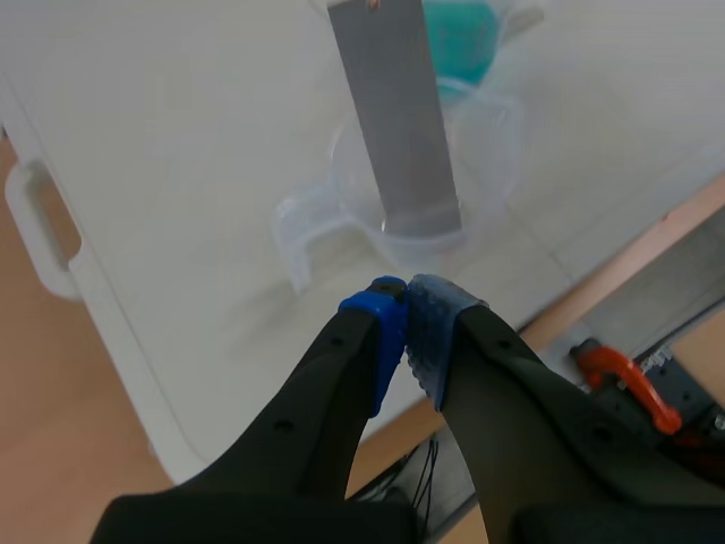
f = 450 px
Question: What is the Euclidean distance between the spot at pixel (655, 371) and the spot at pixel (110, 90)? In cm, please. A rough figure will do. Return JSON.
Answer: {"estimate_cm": 56}

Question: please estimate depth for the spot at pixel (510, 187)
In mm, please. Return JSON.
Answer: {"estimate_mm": 298}

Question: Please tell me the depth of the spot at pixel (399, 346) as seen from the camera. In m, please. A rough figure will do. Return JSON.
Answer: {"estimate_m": 0.12}

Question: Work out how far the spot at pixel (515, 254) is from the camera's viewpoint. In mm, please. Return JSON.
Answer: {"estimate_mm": 284}

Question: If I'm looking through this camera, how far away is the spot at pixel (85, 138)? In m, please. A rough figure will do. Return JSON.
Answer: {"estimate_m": 0.34}

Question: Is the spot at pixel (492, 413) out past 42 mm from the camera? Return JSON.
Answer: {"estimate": true}

